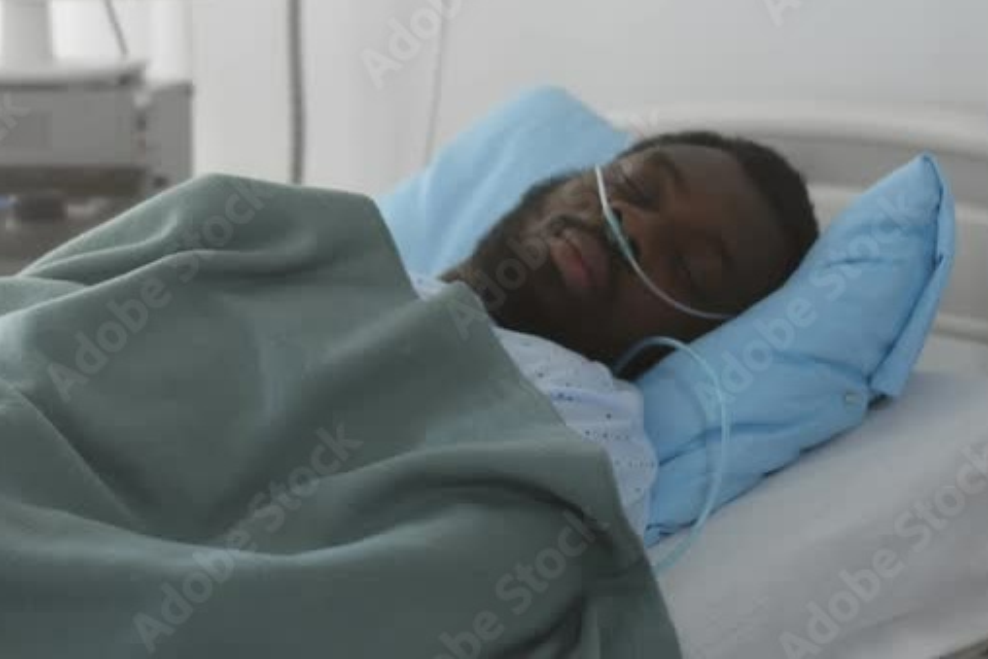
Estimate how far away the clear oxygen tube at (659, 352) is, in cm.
171.5
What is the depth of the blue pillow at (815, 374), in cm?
176.7
